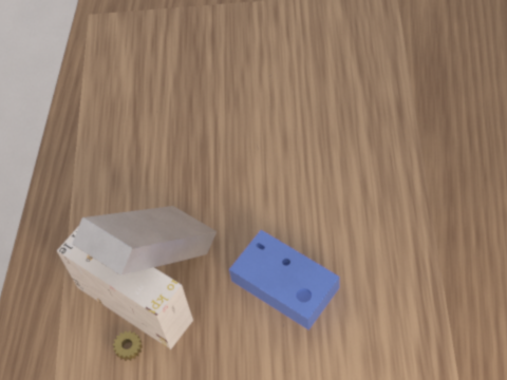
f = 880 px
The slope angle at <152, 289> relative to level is 0°.
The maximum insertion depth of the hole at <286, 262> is 0.8 centimeters.
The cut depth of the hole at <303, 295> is 0.4 centimeters.
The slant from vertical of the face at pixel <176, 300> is 1°.
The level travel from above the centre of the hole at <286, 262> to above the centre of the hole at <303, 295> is 3.5 centimeters.
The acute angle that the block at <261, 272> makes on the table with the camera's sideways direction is 36°.
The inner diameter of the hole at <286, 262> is 0.7 centimeters.
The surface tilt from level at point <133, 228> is 51°.
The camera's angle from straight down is 32°.
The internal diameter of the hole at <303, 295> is 1.3 centimeters.
